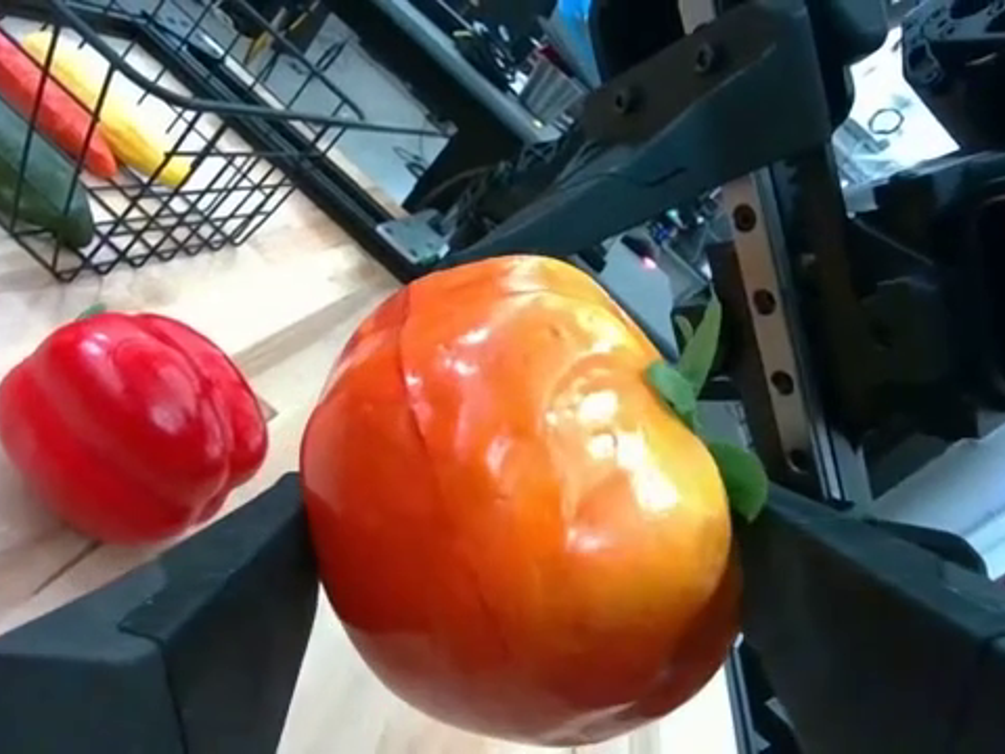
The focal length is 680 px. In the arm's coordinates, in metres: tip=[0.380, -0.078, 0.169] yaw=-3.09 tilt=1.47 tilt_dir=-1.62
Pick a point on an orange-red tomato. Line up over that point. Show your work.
Orange-red tomato: pixel (516, 501)
Going straight down, the gripper lands at: (527, 501)
Offset right in the image ≈ -0.016 m
Offset up in the image ≈ -0.025 m
Image right, in the arm's axes = (cos(yaw), sin(yaw)) = (cos(-3.09), sin(-3.09)) = (-0.999, -0.052)
Image up, in the arm's axes = (-sin(yaw), cos(yaw)) = (0.052, -0.999)
Move = offset right * image right + offset up * image up = -0.016 * (-0.999, -0.052) + (-0.025) * (0.052, -0.999) = (0.015, 0.026) m
New position = tip + move = (0.380, -0.078) + (0.015, 0.026) = (0.395, -0.052) m
Length of the move = sqrt(0.015^2 + 0.026^2) = 0.030 m
Lined up to begin with (within 0.02 m)? 0.030 >= 0.02, so no
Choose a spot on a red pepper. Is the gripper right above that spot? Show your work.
Red pepper: pixel (130, 428)
Going straight down, the gripper lands at: (527, 501)
Offset right in the image ≈ -0.058 m
Offset up in the image ≈ 0.103 m
Image right, in the arm's axes = (cos(yaw), sin(yaw)) = (cos(-3.09), sin(-3.09)) = (-0.999, -0.052)
Image up, in the arm's axes = (-sin(yaw), cos(yaw)) = (0.052, -0.999)
Move = offset right * image right + offset up * image up = -0.058 * (-0.999, -0.052) + 0.103 * (0.052, -0.999) = (0.063, -0.100) m
New position = tip + move = (0.380, -0.078) + (0.063, -0.100) = (0.443, -0.178) m
Length of the move = sqrt(0.063^2 + (-0.100)^2) = 0.118 m
Lined up (within 0.02 m)? 0.118 >= 0.02, so no
